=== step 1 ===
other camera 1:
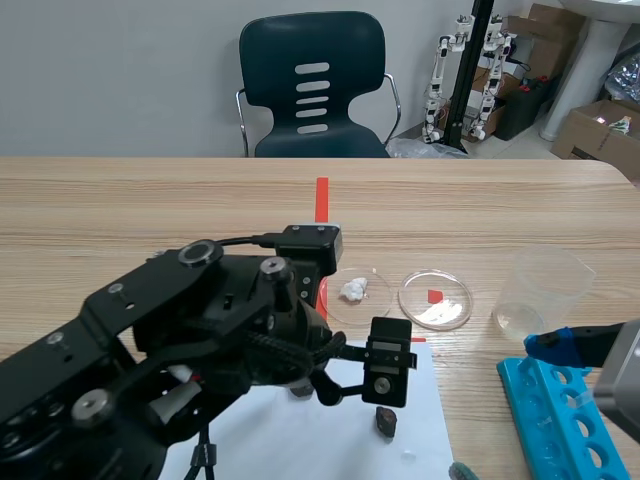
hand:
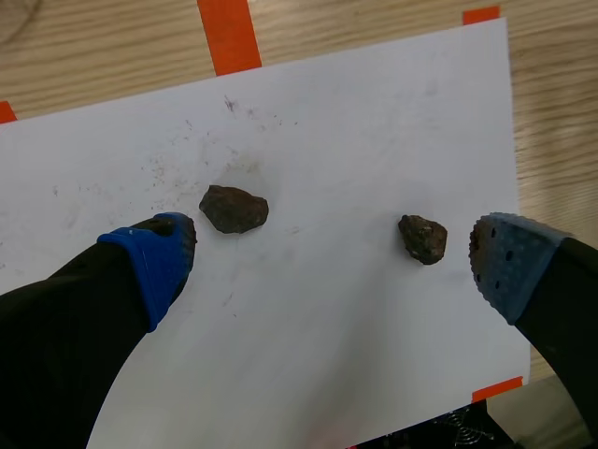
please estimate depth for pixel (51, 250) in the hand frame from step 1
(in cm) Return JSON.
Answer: {"estimate_cm": 16}
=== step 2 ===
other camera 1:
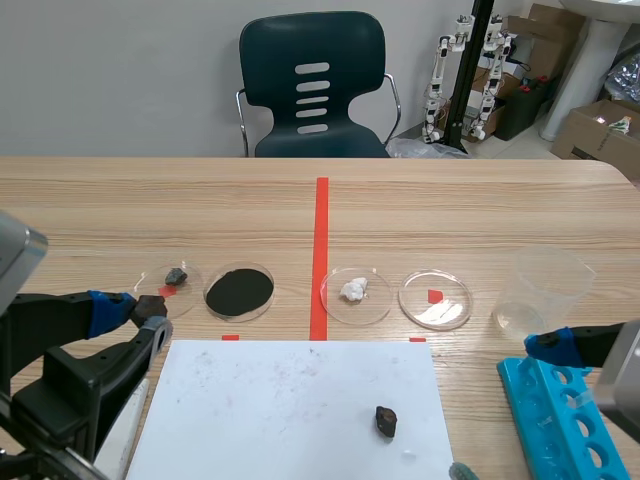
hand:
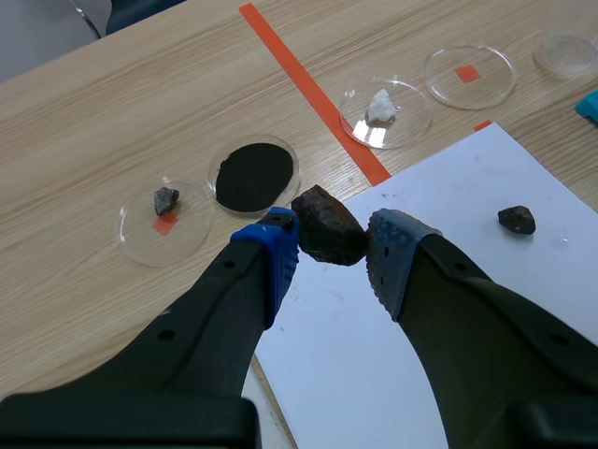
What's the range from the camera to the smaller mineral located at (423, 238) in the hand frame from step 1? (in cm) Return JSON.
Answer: {"estimate_cm": 17}
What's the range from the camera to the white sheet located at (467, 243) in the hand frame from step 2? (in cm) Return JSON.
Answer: {"estimate_cm": 30}
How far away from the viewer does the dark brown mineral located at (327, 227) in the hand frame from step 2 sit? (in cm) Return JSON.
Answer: {"estimate_cm": 15}
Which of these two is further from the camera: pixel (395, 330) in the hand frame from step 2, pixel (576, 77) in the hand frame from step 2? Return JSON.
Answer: {"estimate": "pixel (576, 77) in the hand frame from step 2"}
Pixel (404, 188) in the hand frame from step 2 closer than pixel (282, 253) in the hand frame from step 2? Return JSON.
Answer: {"estimate": false}
